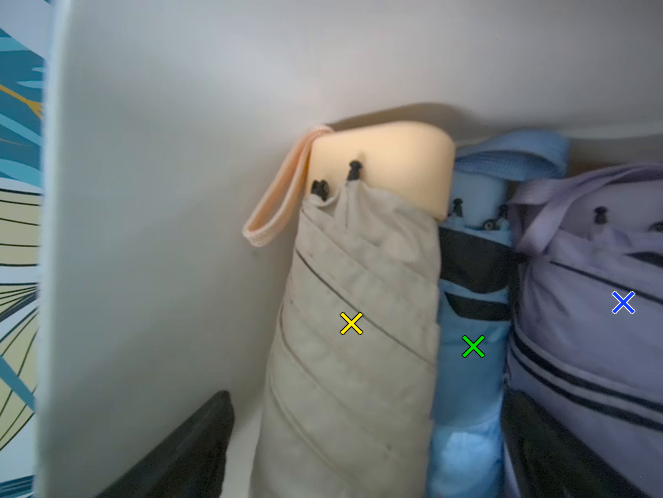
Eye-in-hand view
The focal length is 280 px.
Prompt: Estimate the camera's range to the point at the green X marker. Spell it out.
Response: ten centimetres

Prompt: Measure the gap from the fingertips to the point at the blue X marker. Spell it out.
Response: eight centimetres

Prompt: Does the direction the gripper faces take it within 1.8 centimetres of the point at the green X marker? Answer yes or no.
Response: no

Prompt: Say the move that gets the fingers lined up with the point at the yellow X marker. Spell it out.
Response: left: one centimetre, then up: four centimetres

